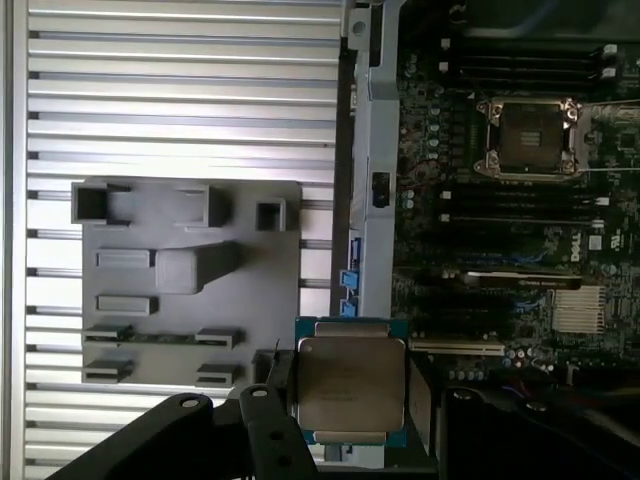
Along the camera's viewing axis, the point at (340, 337) is 16cm out.
The z-distance from the camera to the point at (612, 92) is 36cm.
As far as I can tell, the point at (102, 306) is 39cm from the camera.
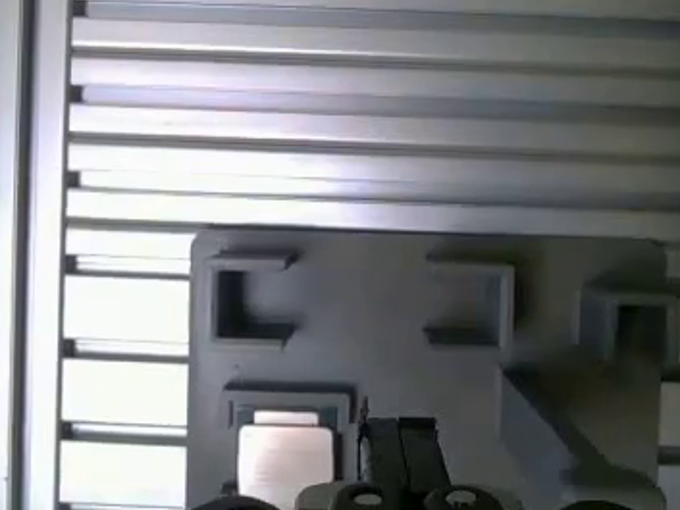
Along the camera's viewing axis, the point at (515, 99) is 35cm out.
The z-distance from the camera to the point at (590, 376) is 35cm.
As far as I can tell, the point at (222, 102) is 35cm from the camera.
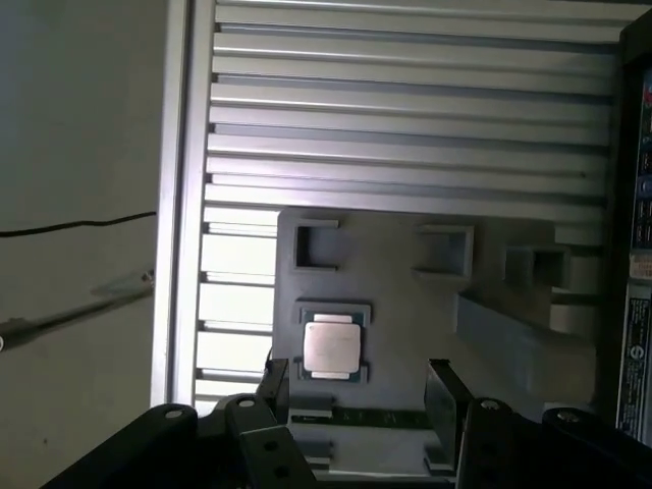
Along the camera's viewing axis, the point at (122, 117) is 117cm out.
The z-distance from the camera to the point at (519, 305) is 32cm.
As far as I can tell, the point at (454, 86) is 32cm from the camera.
